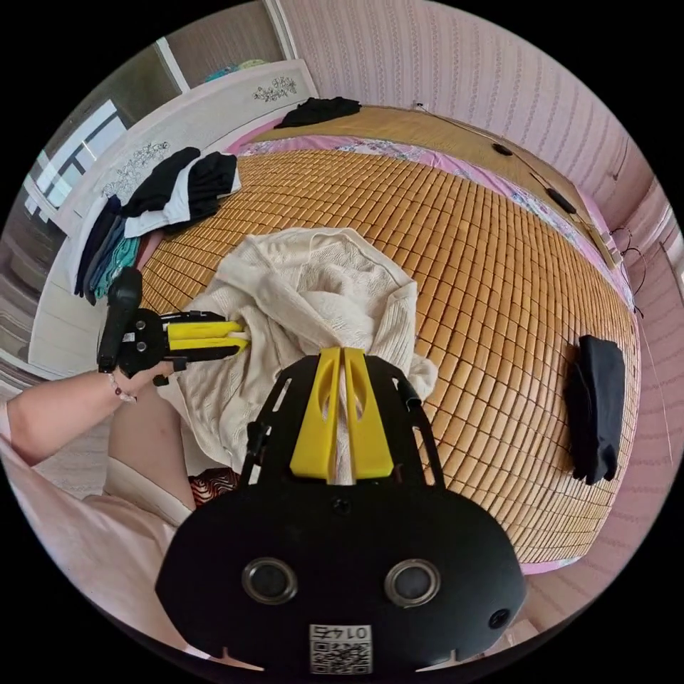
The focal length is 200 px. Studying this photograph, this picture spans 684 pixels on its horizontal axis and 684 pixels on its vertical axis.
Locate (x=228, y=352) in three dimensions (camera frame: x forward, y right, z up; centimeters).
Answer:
(25.6, -16.2, -0.4)

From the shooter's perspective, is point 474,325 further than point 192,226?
No

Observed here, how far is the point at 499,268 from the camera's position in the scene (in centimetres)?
30.2

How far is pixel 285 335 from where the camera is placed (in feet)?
0.928

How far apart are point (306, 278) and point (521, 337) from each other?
393mm

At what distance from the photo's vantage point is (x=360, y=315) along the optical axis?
286mm

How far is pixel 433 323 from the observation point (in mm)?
288

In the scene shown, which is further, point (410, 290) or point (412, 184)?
point (412, 184)

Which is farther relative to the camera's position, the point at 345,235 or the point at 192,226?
the point at 192,226

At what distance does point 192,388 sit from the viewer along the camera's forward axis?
299mm

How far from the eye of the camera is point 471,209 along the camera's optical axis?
349 mm

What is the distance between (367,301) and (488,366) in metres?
0.216

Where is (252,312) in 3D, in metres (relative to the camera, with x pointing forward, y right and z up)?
(0.293, -0.143, 0.058)

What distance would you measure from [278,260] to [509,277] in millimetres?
452

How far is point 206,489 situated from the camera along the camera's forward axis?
11.44 inches

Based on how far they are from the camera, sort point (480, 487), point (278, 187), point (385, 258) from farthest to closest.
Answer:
point (278, 187), point (385, 258), point (480, 487)

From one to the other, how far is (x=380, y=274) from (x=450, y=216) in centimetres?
25.0

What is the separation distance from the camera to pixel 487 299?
11.41 inches

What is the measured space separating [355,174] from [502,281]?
465mm

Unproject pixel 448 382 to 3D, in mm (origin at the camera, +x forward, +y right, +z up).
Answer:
(262, 151, -47)

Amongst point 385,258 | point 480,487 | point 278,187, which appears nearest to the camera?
point 480,487

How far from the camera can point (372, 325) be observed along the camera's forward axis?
287mm

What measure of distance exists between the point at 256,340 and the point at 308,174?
52.2 cm
